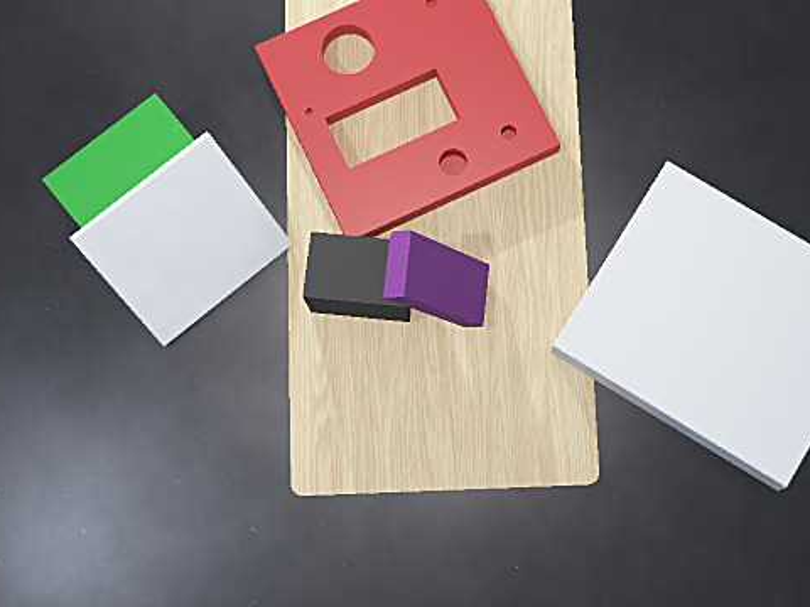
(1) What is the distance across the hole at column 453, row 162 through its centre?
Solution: 2 cm.
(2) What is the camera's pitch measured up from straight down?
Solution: 12 degrees.
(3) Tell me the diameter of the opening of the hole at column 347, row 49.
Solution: 4 cm.
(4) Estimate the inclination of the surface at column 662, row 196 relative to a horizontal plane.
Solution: 0 degrees.
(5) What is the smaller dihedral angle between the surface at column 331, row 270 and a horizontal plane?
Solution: 0 degrees.
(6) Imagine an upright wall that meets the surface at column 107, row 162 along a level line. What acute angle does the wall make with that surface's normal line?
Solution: 0 degrees.
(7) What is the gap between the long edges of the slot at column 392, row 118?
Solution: 5 cm.
